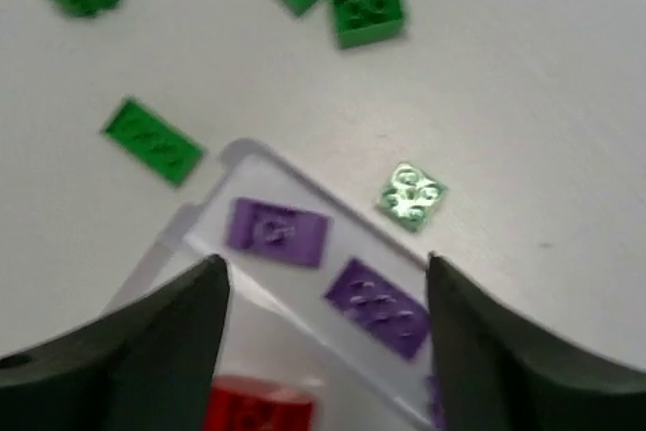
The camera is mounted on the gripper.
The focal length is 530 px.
If someone pokes the right side of the green lego at pixel (369,12) from the camera's perspective, does it slide closer or farther with respect to the small red lego at pixel (257,418)? Answer in JSON.
Answer:
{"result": "closer"}
Because of the green brick at pixel (163,148), which side of the frame is the risky lane, right or left? Answer in JSON.
Answer:
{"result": "left"}
Which has fewer pixel columns between it and the image's left edge: the green lego at pixel (369,12) or the small red lego at pixel (257,418)? Answer in JSON.
Answer:
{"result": "the small red lego"}
If a horizontal line swept up the image from its bottom edge, which would it touch first, the green lego at pixel (369,12) or the green brick at pixel (163,148)? Answer in JSON.
Answer:
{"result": "the green brick"}
